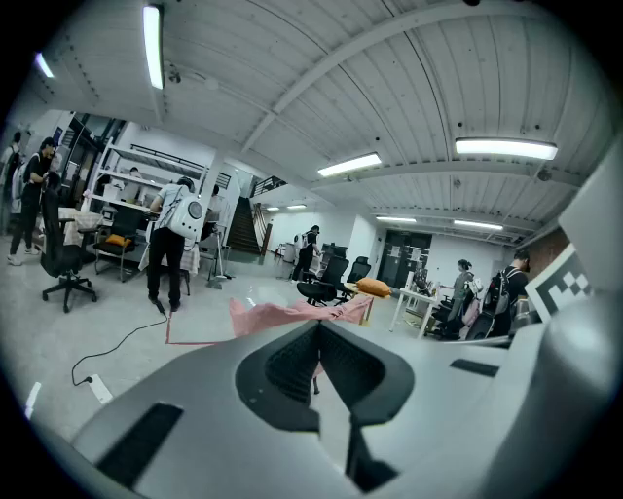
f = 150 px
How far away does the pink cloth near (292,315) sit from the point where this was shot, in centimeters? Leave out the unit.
41

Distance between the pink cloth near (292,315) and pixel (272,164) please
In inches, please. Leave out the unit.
147

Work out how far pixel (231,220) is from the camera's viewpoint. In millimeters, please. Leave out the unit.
4656

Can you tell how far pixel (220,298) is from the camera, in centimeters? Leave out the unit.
189

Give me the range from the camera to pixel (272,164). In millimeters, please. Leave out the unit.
3219

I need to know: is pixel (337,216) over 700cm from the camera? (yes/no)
No

